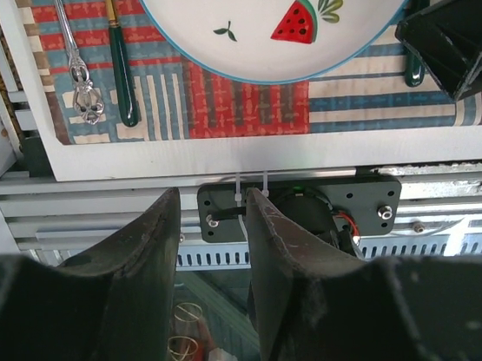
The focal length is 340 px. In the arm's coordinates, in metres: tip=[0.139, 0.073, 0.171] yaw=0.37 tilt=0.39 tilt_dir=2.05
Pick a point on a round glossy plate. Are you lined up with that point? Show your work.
Round glossy plate: at (258, 13)
Where the gripper would land: (222, 88)
Gap right in the picture: about 0.027 m
Gap up in the picture: about 0.060 m
Picture right, in the arm's axes = (cos(yaw), sin(yaw)) = (cos(0.37), sin(0.37)) = (0.932, 0.362)
Picture up, in the arm's axes = (-sin(yaw), cos(yaw)) = (-0.362, 0.932)
Move = gap right * picture right + gap up * picture up = 0.027 * (0.932, 0.362) + 0.060 * (-0.362, 0.932) = (0.003, 0.066) m
New position = tip + move = (0.139, 0.073) + (0.003, 0.066) = (0.142, 0.139) m
Distance to move = sqrt(0.003^2 + 0.066^2) = 0.066 m
Lined up (within 0.02 m)? 0.066 >= 0.02, so no
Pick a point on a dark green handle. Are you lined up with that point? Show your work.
Dark green handle: at (128, 107)
Where the gripper would land: (222, 88)
Gap right in the picture: about -0.080 m
Gap up in the picture: about -0.013 m
Picture right, in the arm's axes = (cos(yaw), sin(yaw)) = (cos(0.37), sin(0.37)) = (0.932, 0.362)
Picture up, in the arm's axes = (-sin(yaw), cos(yaw)) = (-0.362, 0.932)
Move = gap right * picture right + gap up * picture up = -0.080 * (0.932, 0.362) + (-0.013) * (-0.362, 0.932) = (-0.070, -0.041) m
New position = tip + move = (0.139, 0.073) + (-0.070, -0.041) = (0.069, 0.032) m
Distance to move = sqrt((-0.070)^2 + (-0.041)^2) = 0.081 m
Lined up (within 0.02 m)? 0.081 >= 0.02, so no
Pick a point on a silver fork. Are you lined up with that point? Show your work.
Silver fork: at (88, 102)
Where the gripper would land: (222, 88)
Gap right in the picture: about -0.117 m
Gap up in the picture: about -0.011 m
Picture right, in the arm's axes = (cos(yaw), sin(yaw)) = (cos(0.37), sin(0.37)) = (0.932, 0.362)
Picture up, in the arm's axes = (-sin(yaw), cos(yaw)) = (-0.362, 0.932)
Move = gap right * picture right + gap up * picture up = -0.117 * (0.932, 0.362) + (-0.011) * (-0.362, 0.932) = (-0.105, -0.053) m
New position = tip + move = (0.139, 0.073) + (-0.105, -0.053) = (0.034, 0.020) m
Distance to move = sqrt((-0.105)^2 + (-0.053)^2) = 0.118 m
Lined up (within 0.02 m)? 0.118 >= 0.02, so no
